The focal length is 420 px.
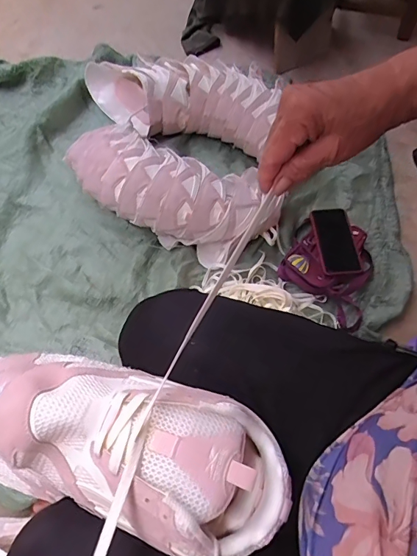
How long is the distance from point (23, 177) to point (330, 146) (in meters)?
0.82

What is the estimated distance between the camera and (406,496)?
28.0cm

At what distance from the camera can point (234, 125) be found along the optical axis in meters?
0.95

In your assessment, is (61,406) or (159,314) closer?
(61,406)

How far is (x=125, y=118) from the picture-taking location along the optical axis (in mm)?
1046

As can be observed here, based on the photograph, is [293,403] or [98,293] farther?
[98,293]

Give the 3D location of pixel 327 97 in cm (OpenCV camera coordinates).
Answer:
(8.1, -12.2, 27.8)

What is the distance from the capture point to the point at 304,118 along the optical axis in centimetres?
28.0

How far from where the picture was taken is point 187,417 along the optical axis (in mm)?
330

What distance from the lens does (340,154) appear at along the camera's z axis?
0.29 metres

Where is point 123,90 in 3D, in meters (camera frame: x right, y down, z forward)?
(-0.205, -0.451, 1.001)

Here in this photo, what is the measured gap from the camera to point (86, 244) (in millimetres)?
898

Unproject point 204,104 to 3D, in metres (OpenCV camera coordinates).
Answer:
(-0.010, -0.398, 0.952)

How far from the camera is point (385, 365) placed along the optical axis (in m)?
0.39

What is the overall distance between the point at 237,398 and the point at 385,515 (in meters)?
0.15

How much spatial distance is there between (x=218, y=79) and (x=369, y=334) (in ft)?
2.17

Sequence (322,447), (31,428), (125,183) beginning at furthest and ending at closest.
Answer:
(125,183) > (322,447) > (31,428)

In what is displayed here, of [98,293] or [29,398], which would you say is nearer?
[29,398]

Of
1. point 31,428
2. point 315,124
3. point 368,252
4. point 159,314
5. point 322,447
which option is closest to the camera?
point 315,124

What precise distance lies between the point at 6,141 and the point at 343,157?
0.97 metres

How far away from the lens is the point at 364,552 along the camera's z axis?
0.28 meters

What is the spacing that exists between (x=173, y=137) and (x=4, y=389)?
0.82 meters

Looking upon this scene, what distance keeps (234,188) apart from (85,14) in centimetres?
80.9
